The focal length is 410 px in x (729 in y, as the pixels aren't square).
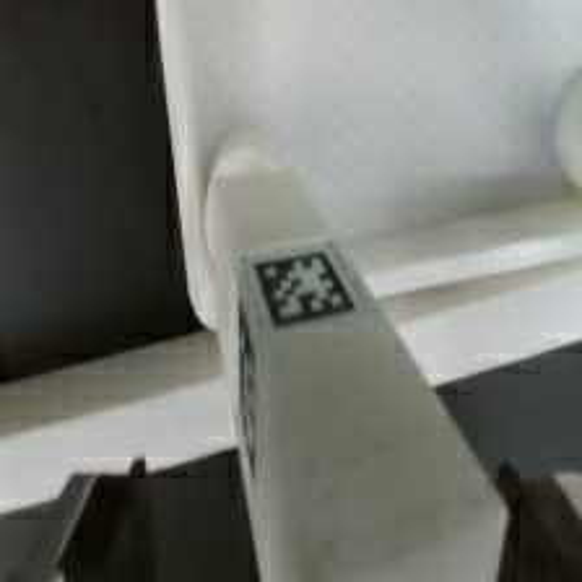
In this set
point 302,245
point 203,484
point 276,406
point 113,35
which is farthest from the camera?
point 203,484

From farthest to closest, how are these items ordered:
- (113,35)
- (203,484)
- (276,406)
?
(203,484) > (113,35) > (276,406)

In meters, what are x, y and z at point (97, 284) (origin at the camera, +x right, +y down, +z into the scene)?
(-0.092, 0.000, 0.193)

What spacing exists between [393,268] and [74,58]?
0.480ft

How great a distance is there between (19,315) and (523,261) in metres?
0.23

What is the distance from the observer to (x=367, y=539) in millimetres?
61

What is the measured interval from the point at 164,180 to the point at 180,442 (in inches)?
2.61

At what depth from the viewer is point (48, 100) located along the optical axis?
0.17 metres

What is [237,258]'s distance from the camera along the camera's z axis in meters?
0.11

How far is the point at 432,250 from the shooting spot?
19.5 cm

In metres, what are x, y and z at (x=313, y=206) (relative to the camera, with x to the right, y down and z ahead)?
(0.006, -0.014, 0.129)

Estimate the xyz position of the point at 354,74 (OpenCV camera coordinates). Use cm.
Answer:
(2.6, -5.3, 18.1)

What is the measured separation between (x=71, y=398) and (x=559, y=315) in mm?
222

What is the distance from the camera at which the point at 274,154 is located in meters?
0.18

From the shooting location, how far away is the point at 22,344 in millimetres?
195

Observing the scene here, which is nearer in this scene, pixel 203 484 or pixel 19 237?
pixel 19 237

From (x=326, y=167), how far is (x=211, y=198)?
56mm

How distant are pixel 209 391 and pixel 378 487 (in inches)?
4.85

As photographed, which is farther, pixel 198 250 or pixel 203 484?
pixel 203 484

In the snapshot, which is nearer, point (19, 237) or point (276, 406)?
point (276, 406)

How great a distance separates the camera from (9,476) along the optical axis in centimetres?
17.6

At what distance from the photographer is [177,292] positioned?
0.20 meters

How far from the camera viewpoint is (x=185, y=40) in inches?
6.43
